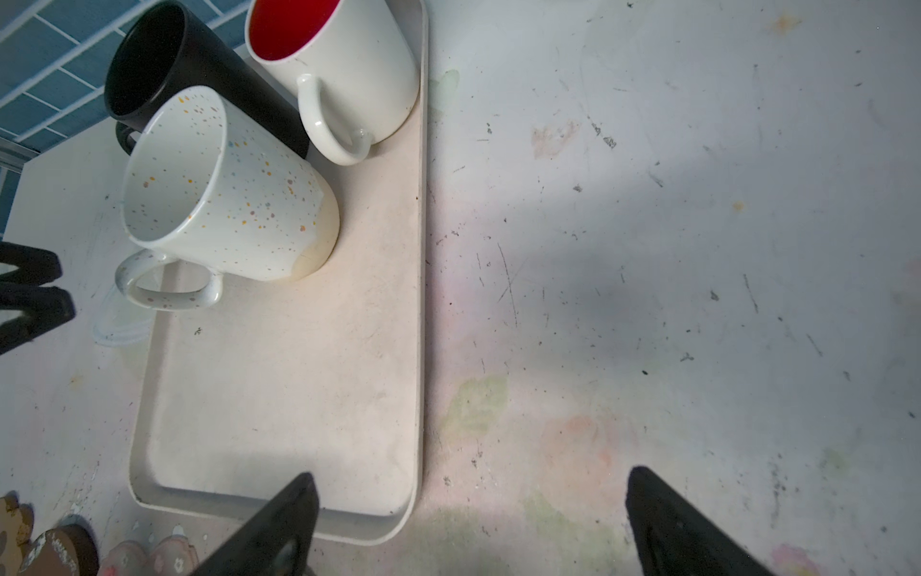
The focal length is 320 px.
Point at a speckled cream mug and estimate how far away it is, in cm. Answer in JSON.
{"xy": [228, 205], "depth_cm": 16.9}
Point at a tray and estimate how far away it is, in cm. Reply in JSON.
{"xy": [283, 377], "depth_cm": 24.2}
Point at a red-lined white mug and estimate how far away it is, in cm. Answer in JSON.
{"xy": [331, 46], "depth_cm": 18.2}
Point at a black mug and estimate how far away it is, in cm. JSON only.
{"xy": [164, 34], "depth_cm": 23.0}
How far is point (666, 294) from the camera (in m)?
0.171
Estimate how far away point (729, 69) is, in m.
0.182
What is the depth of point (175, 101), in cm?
19.1
